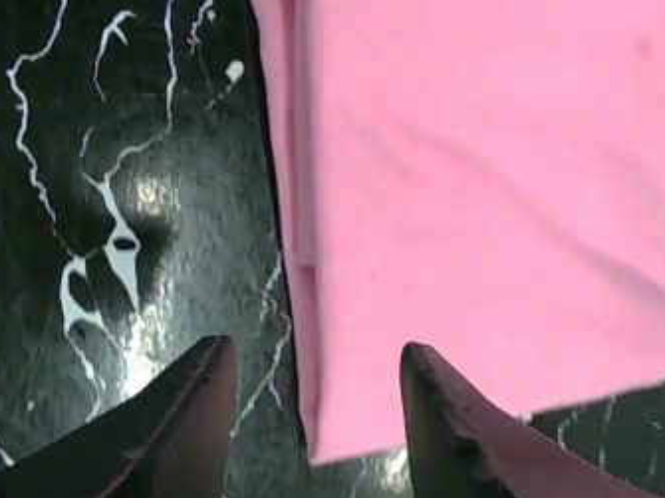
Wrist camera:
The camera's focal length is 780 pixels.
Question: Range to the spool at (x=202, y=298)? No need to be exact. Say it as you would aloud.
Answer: no spool in this image

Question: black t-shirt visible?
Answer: no

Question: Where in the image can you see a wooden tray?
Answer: no wooden tray visible

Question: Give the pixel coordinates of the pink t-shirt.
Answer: (x=562, y=94)

